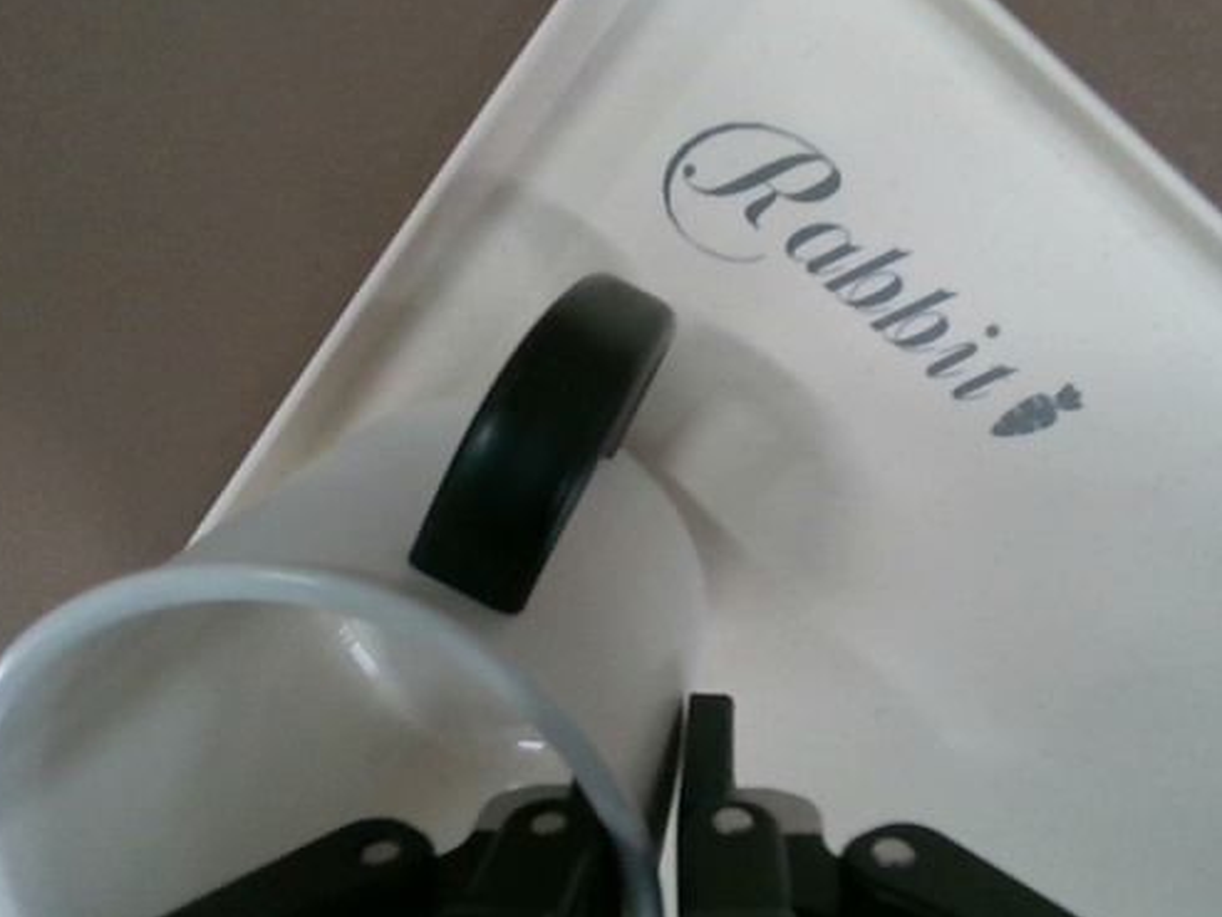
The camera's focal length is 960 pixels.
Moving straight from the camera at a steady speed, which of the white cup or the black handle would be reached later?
the white cup
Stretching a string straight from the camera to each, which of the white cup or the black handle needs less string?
the black handle
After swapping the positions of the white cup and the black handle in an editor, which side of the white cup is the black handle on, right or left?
left
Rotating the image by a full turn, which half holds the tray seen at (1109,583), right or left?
right
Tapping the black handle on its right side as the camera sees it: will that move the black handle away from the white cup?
no
